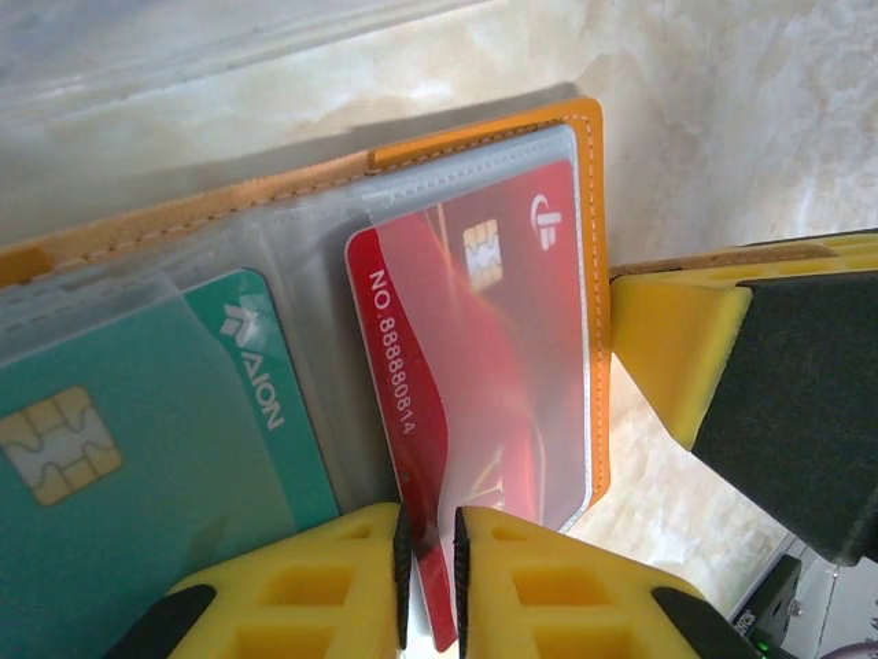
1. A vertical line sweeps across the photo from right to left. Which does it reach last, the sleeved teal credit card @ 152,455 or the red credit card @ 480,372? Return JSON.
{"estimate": "the sleeved teal credit card"}
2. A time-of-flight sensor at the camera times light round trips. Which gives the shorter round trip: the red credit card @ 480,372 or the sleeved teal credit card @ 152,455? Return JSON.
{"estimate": "the sleeved teal credit card"}
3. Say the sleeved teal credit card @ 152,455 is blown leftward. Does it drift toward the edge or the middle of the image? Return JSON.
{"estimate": "the edge"}
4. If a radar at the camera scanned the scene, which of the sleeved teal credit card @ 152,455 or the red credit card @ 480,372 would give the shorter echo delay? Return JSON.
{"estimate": "the sleeved teal credit card"}
